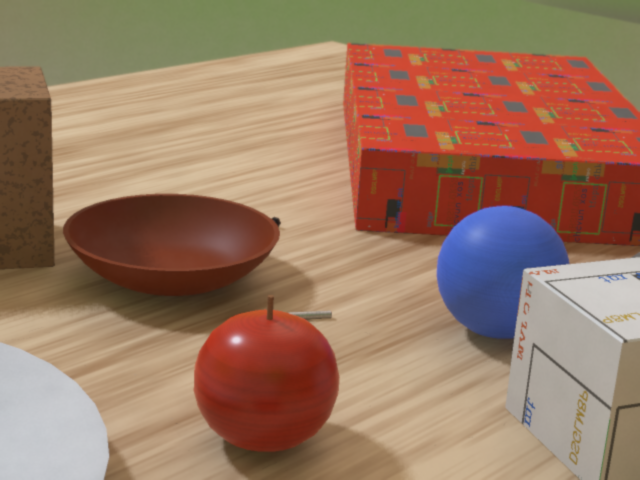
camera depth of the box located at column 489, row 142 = 755 mm
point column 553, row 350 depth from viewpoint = 502 mm
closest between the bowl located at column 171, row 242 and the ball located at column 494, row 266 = The ball
